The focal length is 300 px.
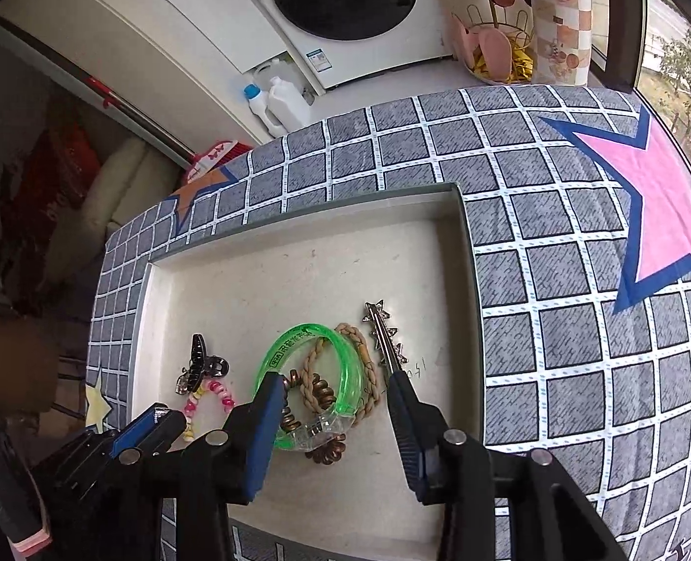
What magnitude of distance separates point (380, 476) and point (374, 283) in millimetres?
120

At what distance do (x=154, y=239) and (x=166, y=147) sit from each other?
3.165 feet

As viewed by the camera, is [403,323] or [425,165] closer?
[403,323]

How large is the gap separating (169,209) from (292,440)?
13.05 inches

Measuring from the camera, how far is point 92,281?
113.8 cm

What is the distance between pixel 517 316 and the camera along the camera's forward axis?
0.154m

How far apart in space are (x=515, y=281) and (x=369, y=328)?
0.095 metres

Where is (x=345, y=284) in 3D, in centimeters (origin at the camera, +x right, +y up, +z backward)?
(0.0, -0.3, -20.1)

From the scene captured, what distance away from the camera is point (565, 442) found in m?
0.117

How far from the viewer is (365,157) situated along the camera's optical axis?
234 millimetres

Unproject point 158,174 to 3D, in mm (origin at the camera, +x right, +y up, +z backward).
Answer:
(-805, 483, -1087)

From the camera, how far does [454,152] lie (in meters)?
0.203

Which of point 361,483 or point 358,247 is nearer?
point 361,483

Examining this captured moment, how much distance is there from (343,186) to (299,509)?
24.2cm

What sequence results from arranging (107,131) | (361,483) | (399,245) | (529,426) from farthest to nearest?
1. (107,131)
2. (399,245)
3. (361,483)
4. (529,426)

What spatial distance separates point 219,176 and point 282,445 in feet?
0.913

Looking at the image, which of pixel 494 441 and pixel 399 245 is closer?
pixel 494 441

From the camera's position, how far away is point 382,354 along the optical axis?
173 millimetres

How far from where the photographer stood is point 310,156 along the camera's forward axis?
0.258 m

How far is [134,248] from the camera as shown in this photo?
14.22 inches

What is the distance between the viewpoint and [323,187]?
0.242m

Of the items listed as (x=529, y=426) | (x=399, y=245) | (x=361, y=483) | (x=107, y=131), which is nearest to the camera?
(x=529, y=426)

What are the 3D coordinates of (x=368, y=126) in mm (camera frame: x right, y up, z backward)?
(21, 135, -241)
